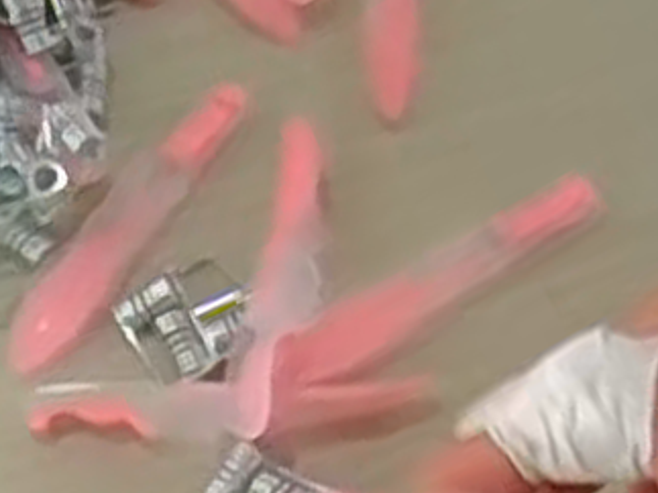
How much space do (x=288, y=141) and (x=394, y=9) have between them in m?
0.042

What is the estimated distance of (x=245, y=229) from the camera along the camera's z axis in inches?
13.13

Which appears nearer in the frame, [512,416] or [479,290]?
[512,416]

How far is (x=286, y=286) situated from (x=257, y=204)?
0.030 meters

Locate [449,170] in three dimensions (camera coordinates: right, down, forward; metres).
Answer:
(0.026, -0.017, 0.348)

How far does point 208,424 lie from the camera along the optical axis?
304 millimetres

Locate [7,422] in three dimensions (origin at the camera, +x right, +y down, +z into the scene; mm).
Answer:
(-65, 35, 311)

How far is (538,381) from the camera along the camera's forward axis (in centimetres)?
22.2

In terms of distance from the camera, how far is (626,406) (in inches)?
8.46

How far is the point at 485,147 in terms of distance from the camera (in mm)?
351

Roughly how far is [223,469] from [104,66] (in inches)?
3.97

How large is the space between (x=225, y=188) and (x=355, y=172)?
0.096 feet

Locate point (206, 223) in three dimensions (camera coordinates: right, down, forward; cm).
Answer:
(-2.6, -0.5, 33.3)

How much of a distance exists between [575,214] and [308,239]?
5.9 centimetres

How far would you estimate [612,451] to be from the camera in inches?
8.57

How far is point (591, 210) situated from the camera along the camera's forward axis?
0.339m

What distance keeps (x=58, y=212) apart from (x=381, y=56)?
0.083m

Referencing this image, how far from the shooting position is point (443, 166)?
348 millimetres

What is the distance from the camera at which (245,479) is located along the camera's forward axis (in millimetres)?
300

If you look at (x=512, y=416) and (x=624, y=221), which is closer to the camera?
(x=512, y=416)
